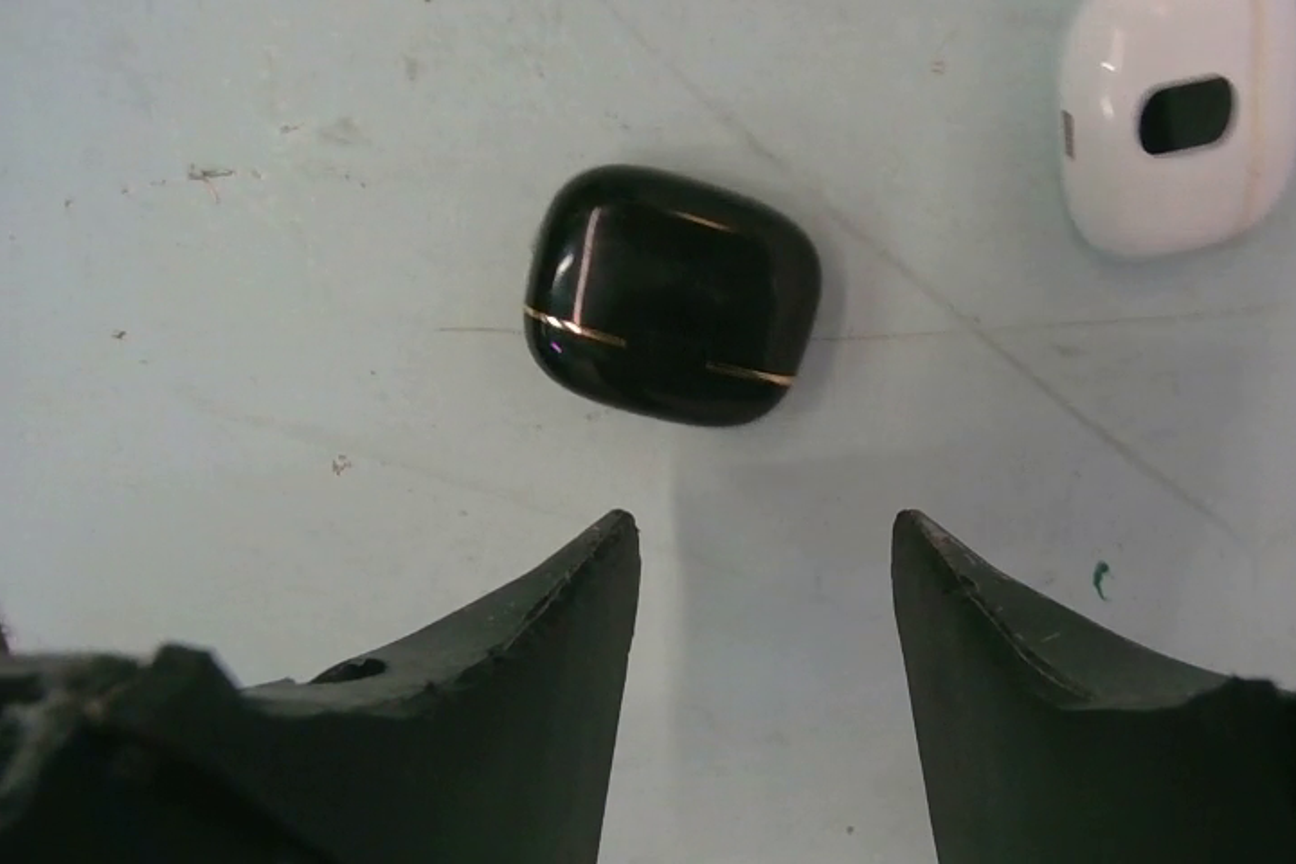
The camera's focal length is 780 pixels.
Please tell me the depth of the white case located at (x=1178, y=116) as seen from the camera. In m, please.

I'd say 0.139 meters.

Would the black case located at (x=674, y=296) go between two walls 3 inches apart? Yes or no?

Yes.

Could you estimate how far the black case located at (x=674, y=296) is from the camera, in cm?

Depth: 13.7 centimeters.

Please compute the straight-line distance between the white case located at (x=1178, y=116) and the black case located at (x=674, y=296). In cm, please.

I get 9.7 centimeters.

